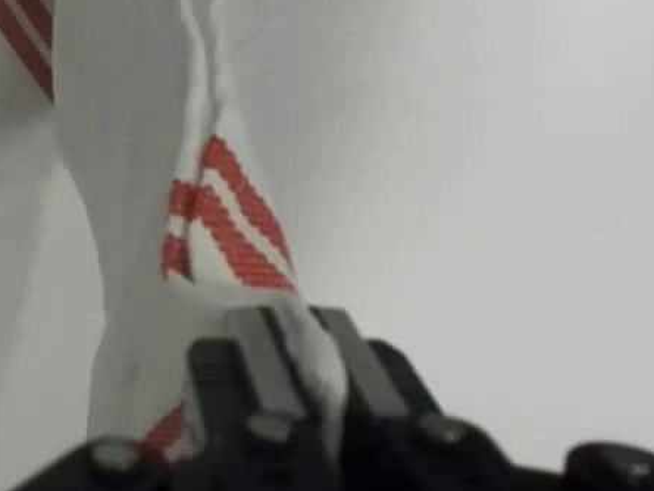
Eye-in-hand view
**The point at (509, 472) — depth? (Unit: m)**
0.130

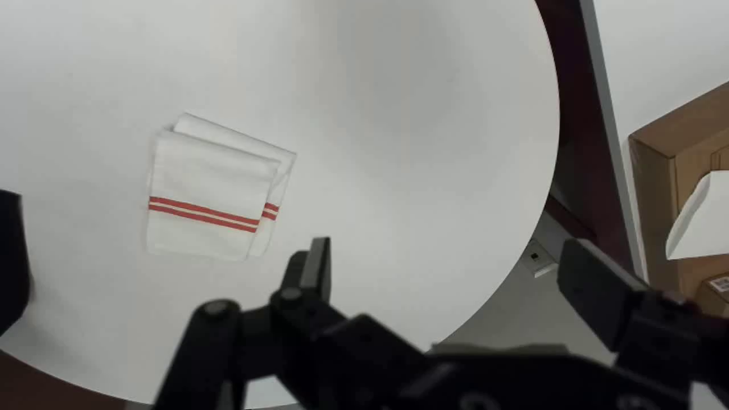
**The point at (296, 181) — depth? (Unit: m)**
0.573

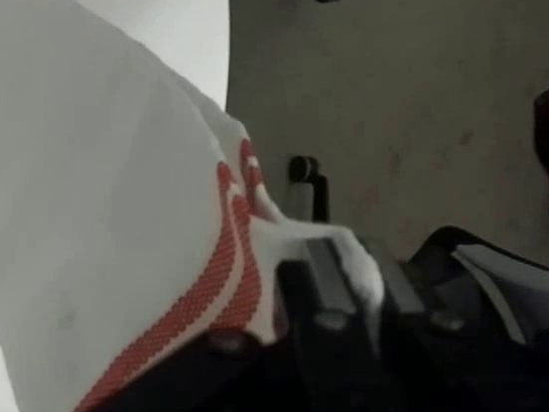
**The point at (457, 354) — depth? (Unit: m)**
0.123

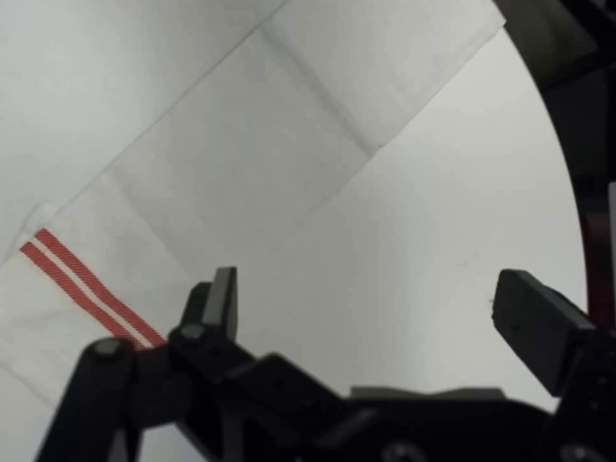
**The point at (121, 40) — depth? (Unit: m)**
0.349

